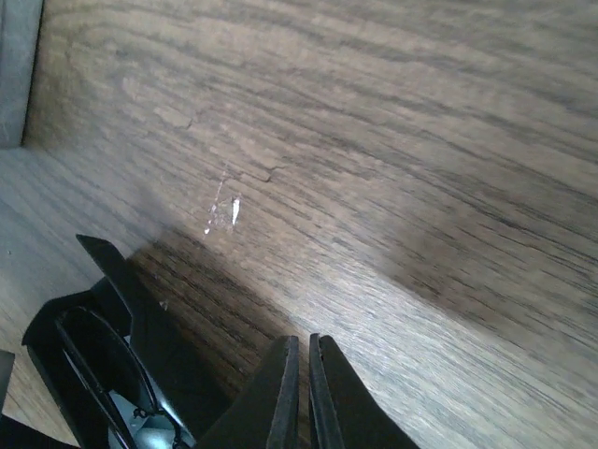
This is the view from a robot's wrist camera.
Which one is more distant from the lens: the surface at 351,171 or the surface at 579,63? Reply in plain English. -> Of the surface at 351,171 and the surface at 579,63, the more distant from the viewpoint is the surface at 351,171.
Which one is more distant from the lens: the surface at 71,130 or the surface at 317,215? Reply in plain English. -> Of the surface at 71,130 and the surface at 317,215, the more distant from the viewpoint is the surface at 71,130.
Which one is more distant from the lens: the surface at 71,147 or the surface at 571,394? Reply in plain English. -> Of the surface at 71,147 and the surface at 571,394, the more distant from the viewpoint is the surface at 71,147.
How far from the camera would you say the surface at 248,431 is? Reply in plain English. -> In camera coordinates, the surface at 248,431 has a depth of 0.053m.
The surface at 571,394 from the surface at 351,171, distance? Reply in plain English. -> The Euclidean distance from the surface at 571,394 to the surface at 351,171 measures 0.090m.
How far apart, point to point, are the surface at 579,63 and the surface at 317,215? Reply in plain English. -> Going straight from the surface at 579,63 to the surface at 317,215 covers 0.084m.
